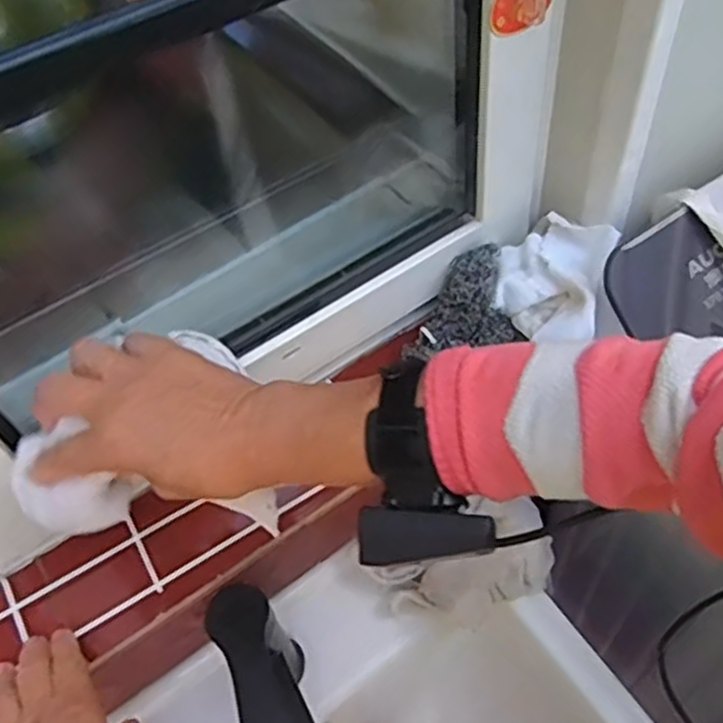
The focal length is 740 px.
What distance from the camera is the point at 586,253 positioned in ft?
1.986

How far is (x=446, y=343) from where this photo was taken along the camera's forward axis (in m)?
0.615

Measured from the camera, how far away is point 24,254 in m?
0.920

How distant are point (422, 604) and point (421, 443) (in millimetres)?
309

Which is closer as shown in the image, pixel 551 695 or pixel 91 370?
pixel 91 370

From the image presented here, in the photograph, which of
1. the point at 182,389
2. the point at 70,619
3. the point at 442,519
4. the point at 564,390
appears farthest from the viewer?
the point at 70,619

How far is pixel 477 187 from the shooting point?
1.907 ft

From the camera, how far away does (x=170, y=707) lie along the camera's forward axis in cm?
63.8

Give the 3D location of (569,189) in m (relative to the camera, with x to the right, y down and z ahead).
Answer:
(0.177, -0.146, 0.619)

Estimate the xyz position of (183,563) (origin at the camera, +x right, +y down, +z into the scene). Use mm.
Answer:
(-130, 149, 562)

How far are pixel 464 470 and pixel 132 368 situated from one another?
0.198 meters

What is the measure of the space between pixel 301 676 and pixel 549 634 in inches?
8.25

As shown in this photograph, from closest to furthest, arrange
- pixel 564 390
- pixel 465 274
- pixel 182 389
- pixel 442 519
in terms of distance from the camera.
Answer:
pixel 564 390 < pixel 442 519 < pixel 182 389 < pixel 465 274

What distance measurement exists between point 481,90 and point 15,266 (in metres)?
0.653

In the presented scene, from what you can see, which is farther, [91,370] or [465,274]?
[465,274]

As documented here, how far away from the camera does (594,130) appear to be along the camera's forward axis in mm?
562

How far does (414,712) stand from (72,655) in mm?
320

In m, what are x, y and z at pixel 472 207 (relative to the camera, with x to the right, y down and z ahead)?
(0.091, -0.126, 0.600)

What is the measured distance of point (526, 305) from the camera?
59.3cm

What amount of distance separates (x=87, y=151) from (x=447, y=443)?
2.407 ft

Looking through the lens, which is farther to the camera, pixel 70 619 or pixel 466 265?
pixel 466 265

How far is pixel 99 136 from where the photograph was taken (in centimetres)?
91.5

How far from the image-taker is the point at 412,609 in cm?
63.0
